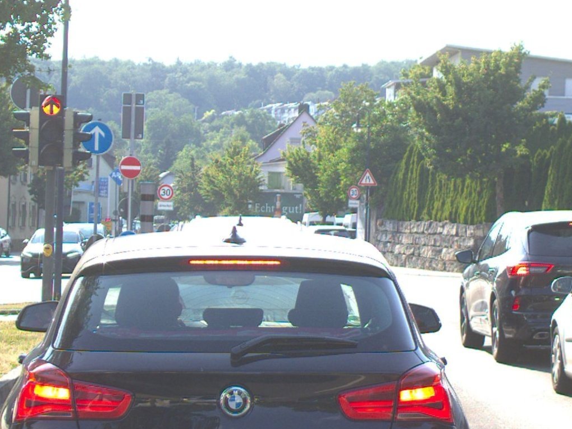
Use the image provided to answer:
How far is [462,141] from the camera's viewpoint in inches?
2494

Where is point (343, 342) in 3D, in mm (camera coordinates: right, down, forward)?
(210, 464, 7016)

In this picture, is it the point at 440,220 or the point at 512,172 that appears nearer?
the point at 512,172

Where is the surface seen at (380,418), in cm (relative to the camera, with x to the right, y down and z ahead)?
(32, 69, 660)

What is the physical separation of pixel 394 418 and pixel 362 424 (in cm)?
13

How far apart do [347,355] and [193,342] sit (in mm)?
639

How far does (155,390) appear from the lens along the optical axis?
6448mm

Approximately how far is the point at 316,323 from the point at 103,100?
2757 cm

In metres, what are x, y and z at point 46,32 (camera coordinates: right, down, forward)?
(-2.37, -1.79, 18.98)

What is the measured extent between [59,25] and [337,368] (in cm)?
1251

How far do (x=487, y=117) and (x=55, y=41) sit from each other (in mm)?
45556

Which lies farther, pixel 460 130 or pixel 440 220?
pixel 440 220

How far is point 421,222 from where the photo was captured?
80120 mm

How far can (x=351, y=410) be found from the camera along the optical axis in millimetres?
6388

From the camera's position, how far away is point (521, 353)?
20443 millimetres

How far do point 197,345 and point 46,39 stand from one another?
12759 mm

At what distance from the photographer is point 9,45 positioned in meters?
18.9

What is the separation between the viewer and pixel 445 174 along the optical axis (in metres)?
77.5

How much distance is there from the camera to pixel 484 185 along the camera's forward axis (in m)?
70.2

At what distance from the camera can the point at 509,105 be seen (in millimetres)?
62870
